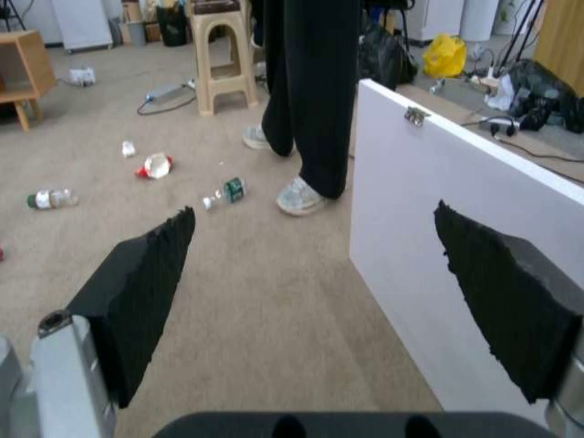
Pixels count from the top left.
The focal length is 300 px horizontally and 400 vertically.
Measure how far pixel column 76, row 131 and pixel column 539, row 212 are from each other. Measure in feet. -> roughly 7.1 ft
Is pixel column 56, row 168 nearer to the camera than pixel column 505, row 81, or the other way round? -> Pixel column 56, row 168 is in front.
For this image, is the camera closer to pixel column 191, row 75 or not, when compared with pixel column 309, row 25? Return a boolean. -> False
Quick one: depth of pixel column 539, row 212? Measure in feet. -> The camera is 1.2 ft from pixel column 539, row 212.
